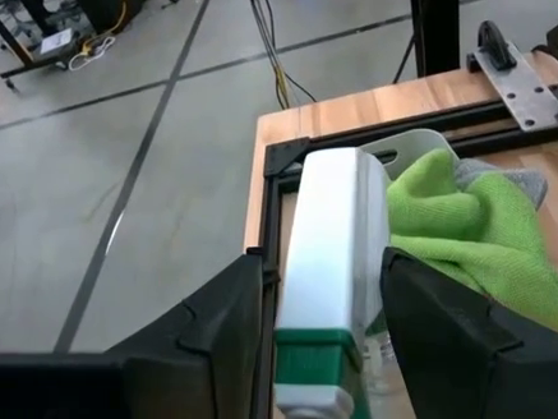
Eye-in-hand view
Side of the grey cloth at (x=529, y=178) with respect to the end effector: left or right? right
Distance from the jaw tips to the grey cloth at (x=529, y=178) along the approach axis in millimeters? No need to be exact. 202
